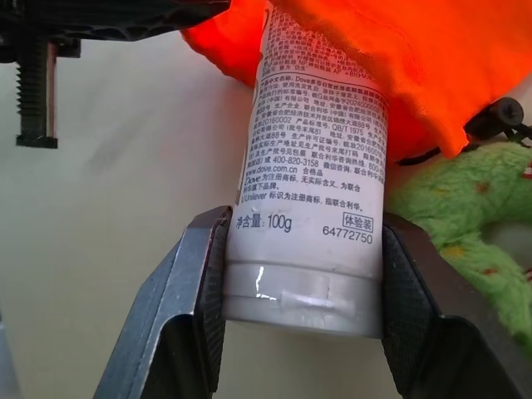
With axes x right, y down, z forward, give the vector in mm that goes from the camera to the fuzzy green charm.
(70, -3, 105)
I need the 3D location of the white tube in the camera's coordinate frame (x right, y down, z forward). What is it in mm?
(9, 15, 70)
